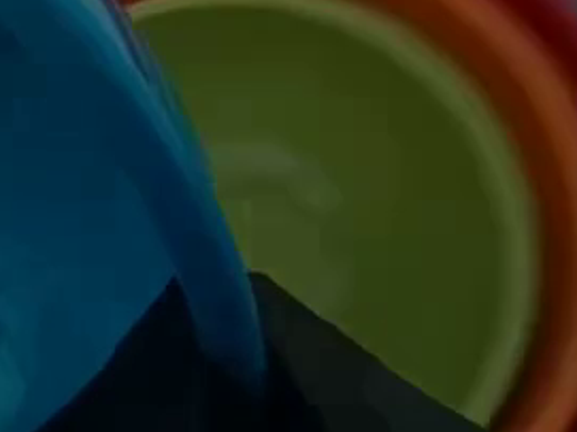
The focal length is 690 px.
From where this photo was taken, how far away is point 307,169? Somewhere near 10.2 inches.
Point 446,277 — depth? Estimated at 9.0 inches.
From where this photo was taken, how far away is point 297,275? Maybe 9.8 inches.
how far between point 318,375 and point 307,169 About 7.5 inches, straight-line.
